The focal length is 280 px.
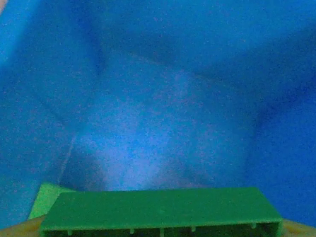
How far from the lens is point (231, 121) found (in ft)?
0.688

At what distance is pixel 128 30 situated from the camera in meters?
0.177

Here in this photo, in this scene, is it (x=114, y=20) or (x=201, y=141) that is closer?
(x=114, y=20)

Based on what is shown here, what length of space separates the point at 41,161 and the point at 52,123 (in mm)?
22

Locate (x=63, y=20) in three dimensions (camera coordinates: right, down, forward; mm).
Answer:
(-45, -46, 132)

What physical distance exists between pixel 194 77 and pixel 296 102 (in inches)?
2.95

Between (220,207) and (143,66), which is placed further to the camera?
(143,66)

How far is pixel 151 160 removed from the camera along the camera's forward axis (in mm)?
199

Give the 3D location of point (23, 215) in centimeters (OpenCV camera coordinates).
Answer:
(-7.4, 5.3, 14.8)

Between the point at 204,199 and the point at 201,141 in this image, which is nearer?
the point at 204,199

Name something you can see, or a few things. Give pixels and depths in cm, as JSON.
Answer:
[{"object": "green brick", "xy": [162, 232], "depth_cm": 6.9}]

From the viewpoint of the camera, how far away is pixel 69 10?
0.135 meters

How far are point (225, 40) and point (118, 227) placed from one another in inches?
4.97

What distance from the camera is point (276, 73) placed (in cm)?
16.7

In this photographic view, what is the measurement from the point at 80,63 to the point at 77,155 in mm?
67

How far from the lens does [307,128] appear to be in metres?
0.138

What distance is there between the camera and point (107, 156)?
19.8 centimetres

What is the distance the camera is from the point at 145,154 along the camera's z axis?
0.657 ft
